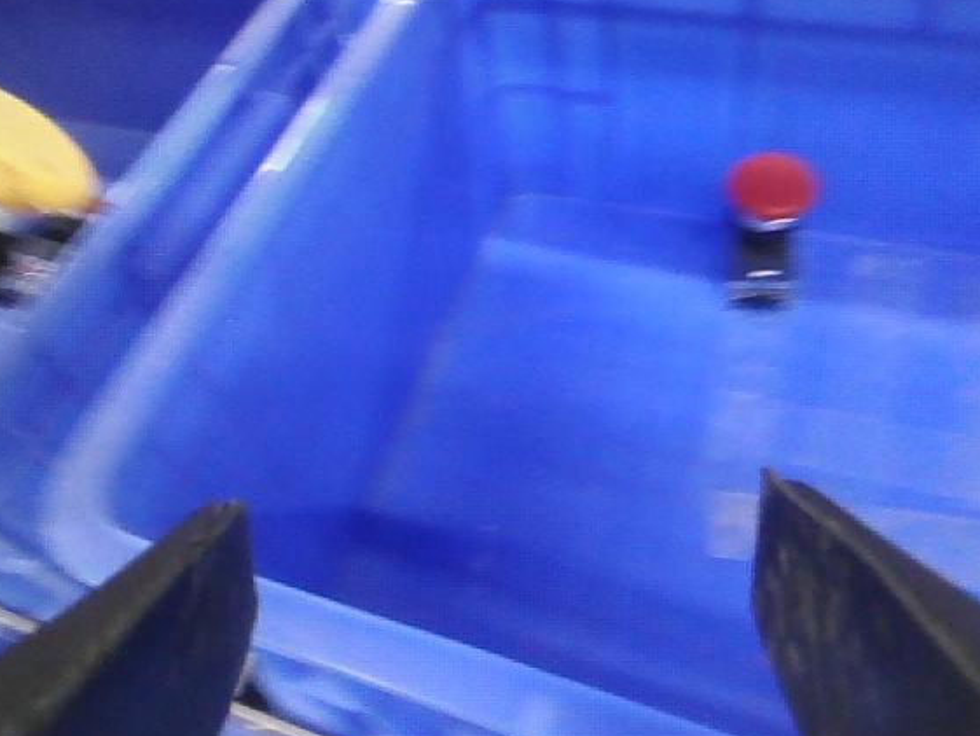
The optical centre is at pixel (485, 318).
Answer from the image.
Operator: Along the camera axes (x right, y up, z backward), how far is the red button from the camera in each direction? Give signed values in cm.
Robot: (12.9, 6.0, -38.8)
